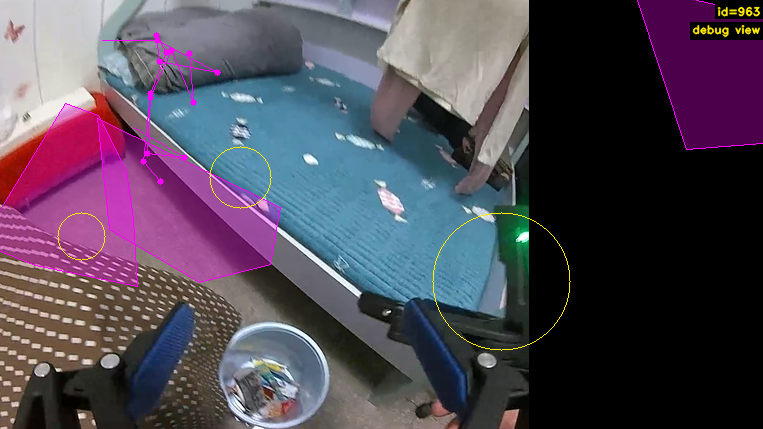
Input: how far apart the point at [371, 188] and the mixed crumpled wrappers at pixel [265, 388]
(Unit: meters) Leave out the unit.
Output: 0.63
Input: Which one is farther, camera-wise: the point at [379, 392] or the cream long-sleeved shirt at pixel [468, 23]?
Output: point at [379, 392]
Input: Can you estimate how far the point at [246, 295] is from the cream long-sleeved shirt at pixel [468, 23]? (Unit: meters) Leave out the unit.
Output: 1.08
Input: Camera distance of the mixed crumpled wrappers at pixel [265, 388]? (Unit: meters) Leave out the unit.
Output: 0.64
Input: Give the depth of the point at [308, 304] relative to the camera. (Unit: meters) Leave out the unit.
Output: 0.92
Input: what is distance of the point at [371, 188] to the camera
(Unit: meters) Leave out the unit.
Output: 0.71
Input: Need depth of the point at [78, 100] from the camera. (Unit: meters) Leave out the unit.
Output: 1.05
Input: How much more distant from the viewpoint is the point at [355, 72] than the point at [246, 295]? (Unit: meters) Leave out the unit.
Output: 0.53
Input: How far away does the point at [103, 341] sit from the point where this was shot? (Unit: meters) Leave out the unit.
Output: 0.14
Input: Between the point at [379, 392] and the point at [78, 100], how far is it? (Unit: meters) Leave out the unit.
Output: 1.78
